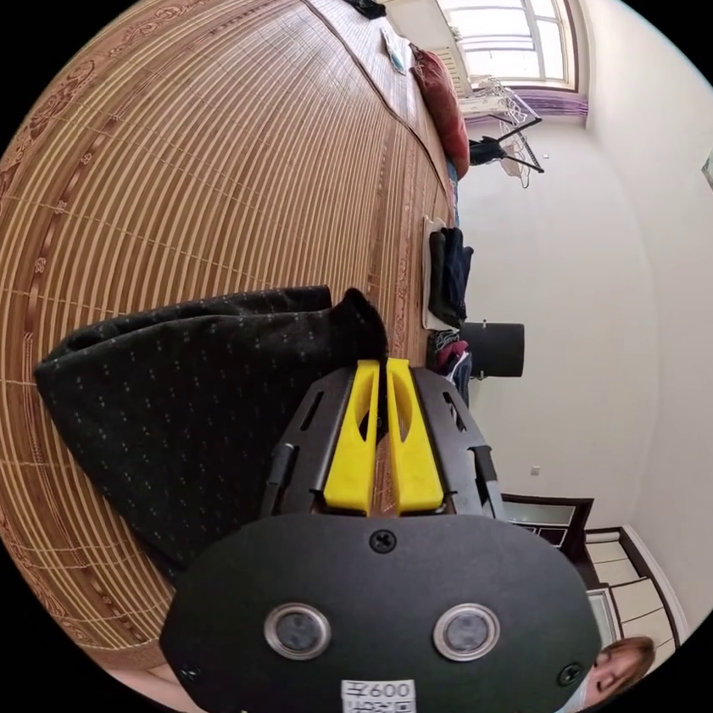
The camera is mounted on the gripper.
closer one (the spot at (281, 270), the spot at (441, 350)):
The spot at (281, 270)
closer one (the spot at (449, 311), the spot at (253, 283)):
The spot at (253, 283)
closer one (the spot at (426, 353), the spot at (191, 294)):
The spot at (191, 294)
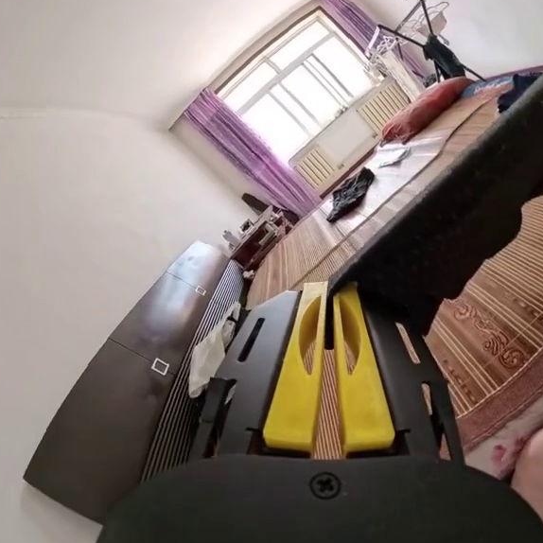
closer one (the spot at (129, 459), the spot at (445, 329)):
The spot at (445, 329)
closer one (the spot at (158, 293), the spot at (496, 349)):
The spot at (496, 349)
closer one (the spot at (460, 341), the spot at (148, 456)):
The spot at (460, 341)
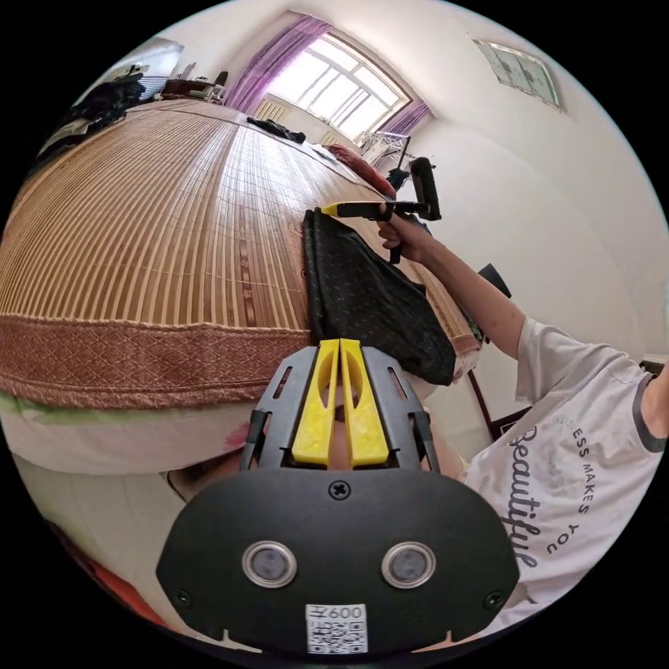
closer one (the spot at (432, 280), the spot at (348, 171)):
The spot at (432, 280)
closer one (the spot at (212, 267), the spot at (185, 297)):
The spot at (185, 297)
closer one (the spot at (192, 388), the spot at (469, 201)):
The spot at (192, 388)
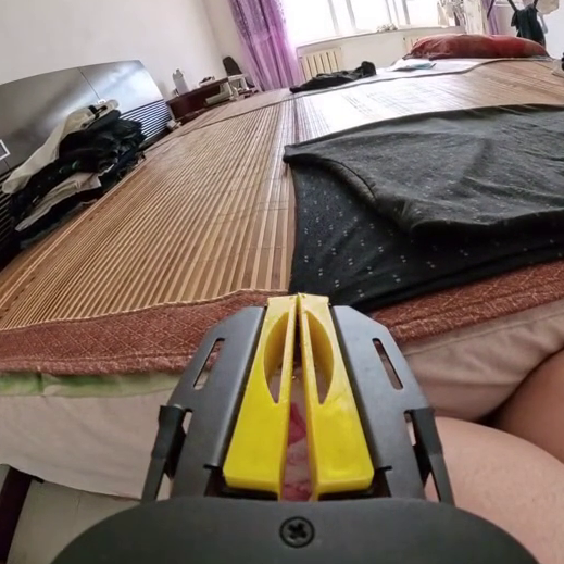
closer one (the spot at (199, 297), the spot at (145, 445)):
The spot at (145, 445)
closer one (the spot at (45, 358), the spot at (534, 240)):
The spot at (534, 240)
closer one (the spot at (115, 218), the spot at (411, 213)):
The spot at (411, 213)
